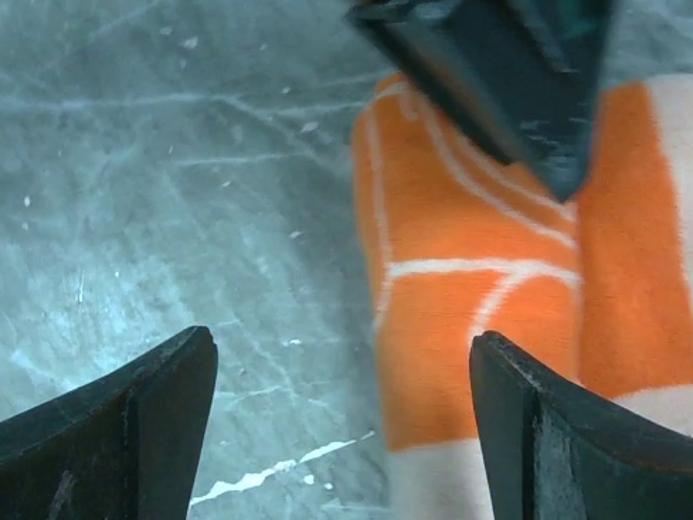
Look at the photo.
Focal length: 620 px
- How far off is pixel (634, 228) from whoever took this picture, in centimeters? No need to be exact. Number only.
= 24
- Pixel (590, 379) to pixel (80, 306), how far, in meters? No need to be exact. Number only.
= 0.22
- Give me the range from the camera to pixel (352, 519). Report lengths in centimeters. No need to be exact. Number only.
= 26
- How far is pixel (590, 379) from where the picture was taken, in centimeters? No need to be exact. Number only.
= 24
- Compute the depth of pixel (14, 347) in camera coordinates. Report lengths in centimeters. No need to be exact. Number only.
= 27
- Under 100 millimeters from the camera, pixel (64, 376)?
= No
